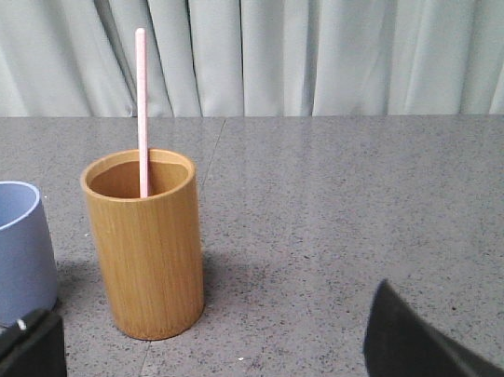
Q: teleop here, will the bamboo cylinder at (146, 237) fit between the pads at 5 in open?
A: yes
